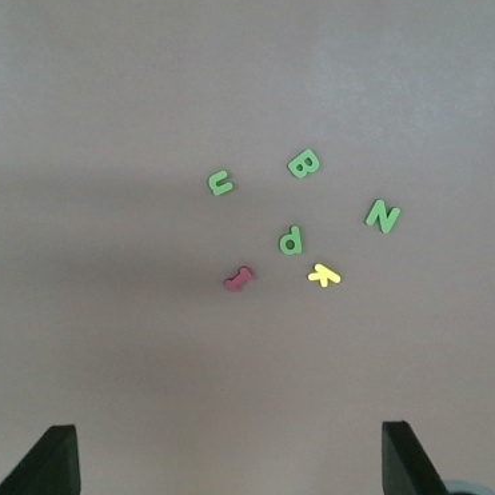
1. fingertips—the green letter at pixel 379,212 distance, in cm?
Around 43.4 cm.
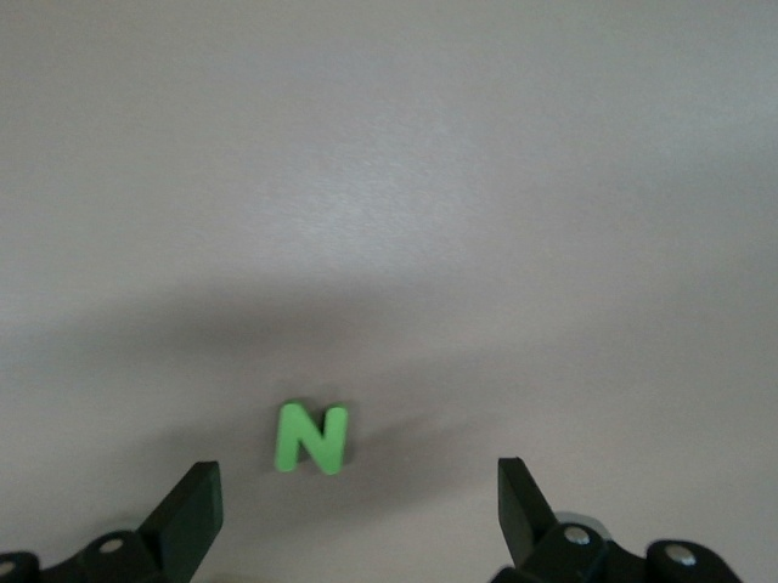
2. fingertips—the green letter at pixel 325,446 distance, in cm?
Around 4.2 cm.
